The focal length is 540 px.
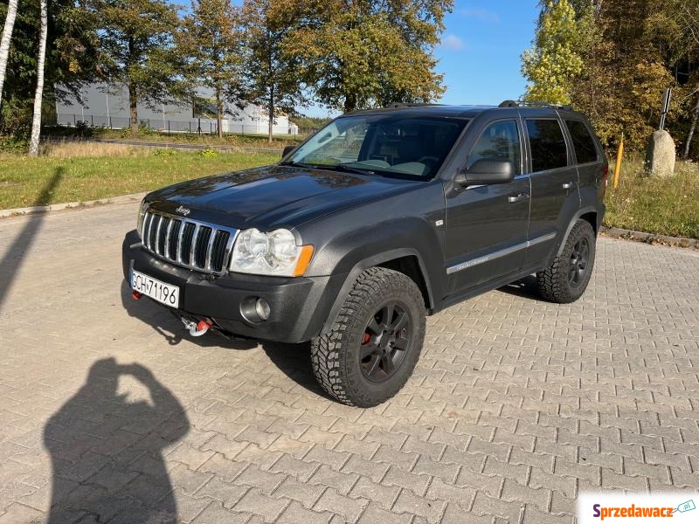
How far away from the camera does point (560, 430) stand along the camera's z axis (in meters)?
3.20

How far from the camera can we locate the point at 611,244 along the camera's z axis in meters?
8.91

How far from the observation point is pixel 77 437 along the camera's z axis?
2949 millimetres

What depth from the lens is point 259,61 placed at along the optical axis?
3662 cm

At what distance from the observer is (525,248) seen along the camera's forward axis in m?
4.45

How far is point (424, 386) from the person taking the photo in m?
3.71

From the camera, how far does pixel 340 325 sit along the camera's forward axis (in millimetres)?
3018

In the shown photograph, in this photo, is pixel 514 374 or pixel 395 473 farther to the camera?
pixel 514 374

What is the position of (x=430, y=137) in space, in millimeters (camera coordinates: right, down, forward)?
(599, -923, 4004)

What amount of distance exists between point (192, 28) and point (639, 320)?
1442 inches

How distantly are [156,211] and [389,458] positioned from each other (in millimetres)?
2152

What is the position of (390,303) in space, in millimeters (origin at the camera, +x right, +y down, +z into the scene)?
(243, 248, 3232)

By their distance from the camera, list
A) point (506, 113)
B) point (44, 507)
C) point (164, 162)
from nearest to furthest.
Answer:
point (44, 507) < point (506, 113) < point (164, 162)

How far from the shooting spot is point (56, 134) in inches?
1353

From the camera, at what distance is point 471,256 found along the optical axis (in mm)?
3883

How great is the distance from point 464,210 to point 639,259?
534 centimetres

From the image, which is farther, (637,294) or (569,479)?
(637,294)

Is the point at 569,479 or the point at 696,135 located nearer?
the point at 569,479

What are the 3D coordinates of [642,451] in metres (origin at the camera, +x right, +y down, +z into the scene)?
(1.64, 1.06, 3.01)

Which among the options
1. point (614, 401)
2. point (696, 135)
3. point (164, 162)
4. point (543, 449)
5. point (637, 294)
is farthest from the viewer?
point (696, 135)

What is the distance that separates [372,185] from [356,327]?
101 cm

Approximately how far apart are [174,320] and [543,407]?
305 centimetres

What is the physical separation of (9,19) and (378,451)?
16.2 metres
